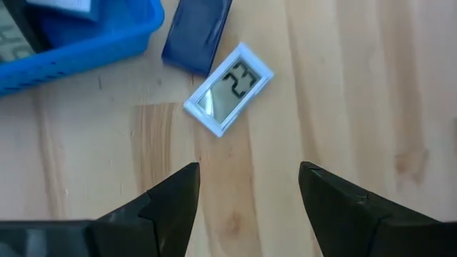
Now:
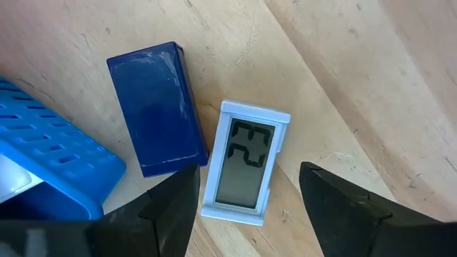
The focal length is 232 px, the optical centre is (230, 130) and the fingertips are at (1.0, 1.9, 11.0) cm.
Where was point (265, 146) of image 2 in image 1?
[249, 87]
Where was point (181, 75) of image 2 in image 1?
[227, 9]
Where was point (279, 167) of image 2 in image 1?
[247, 110]
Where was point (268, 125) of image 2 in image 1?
[257, 75]
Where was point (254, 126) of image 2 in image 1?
[249, 71]
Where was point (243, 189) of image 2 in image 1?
[220, 106]
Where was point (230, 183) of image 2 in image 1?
[214, 97]
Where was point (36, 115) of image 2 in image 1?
out of view
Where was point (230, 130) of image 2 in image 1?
[233, 64]
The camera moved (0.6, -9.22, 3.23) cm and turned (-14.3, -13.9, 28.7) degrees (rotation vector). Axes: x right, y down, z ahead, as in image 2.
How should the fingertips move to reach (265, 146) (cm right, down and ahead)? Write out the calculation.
Same point in image 1: (249, 87)
Lens distortion: small
Without the rotation = (249, 87) rotated by (14.3, 13.9, -28.7) degrees = (268, 2)
Parallax in y = 2 - 146 = -144 px
Pixels from centre = 2 - 130 = -128 px
Depth = (focal length * move down - pixels from centre * move ahead) / parallax = (232 * (-9.22) - (-128) * 3.23) / (-144) = (-2139.04 - (-413.44)) / (-144) = -1725.6 / (-144) = 12.0 cm
Right of the camera = (x - centre x) * depth / focal length = (265 - 230) * 12.0 / 232 = 1.8 cm
Down from the camera = (y - centre y) * depth / focal length = (146 - 130) * 12.0 / 232 = 0.8 cm
Offset = (right, down, depth) - fingertips = (1.8, 0.8, 12.0) - (1.0, 1.9, 11.0) = (0.8, -1.1, 1.0) cm
Between the fingers? maybe
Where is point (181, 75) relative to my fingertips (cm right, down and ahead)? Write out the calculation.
Same point in image 1: (227, 9)
Lens distortion: small
Without the rotation = (227, 9) rotated by (14.3, 13.9, -28.7) degrees = (202, -68)
Parallax in y = -68 - 75 = -143 px
Pixels from centre = -68 - 130 = -198 px
Depth = (focal length * move down - pixels from centre * move ahead) / parallax = (232 * (-9.22) - (-198) * 3.23) / (-143) = (-2139.04 - (-639.54)) / (-143) = -1499.5 / (-143) = 10.5 cm
Right of the camera = (x - centre x) * depth / focal length = (181 - 230) * 10.5 / 232 = -2.2 cm
Down from the camera = (y - centre y) * depth / focal length = (75 - 130) * 10.5 / 232 = -2.5 cm
Offset = (right, down, depth) - fingertips = (-2.2, -2.5, 10.5) - (1.0, 1.9, 11.0) = (-3.2, -4.4, -0.5) cm
Between the fingers? no
